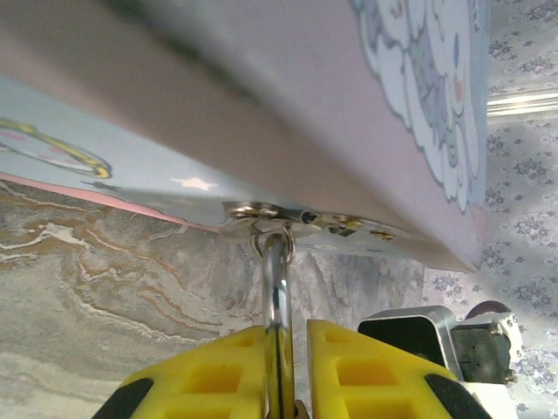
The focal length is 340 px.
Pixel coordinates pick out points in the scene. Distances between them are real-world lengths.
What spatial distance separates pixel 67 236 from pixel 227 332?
0.07 metres

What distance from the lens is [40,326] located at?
78 mm

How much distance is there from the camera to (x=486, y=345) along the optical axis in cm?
14.2

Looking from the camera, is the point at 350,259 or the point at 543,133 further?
the point at 543,133

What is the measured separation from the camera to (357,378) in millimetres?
70

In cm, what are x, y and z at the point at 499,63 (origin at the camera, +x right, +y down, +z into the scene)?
(38.2, -26.0, 59.9)

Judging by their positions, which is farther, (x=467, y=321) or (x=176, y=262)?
(x=467, y=321)

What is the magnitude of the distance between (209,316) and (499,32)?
25.48 inches

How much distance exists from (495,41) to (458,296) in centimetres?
43.9

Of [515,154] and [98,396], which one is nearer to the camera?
[98,396]

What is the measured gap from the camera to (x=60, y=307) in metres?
0.08

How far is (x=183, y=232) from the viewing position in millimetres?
115

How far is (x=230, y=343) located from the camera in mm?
76

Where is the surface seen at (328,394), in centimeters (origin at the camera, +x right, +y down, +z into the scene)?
(0.7, 3.1, 5.6)

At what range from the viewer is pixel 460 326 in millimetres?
150

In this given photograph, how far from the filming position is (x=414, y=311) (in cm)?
16.1

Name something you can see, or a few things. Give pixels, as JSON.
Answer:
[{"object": "pastel tin", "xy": [261, 105]}, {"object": "padlock", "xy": [276, 288]}]

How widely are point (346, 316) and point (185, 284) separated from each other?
0.552ft
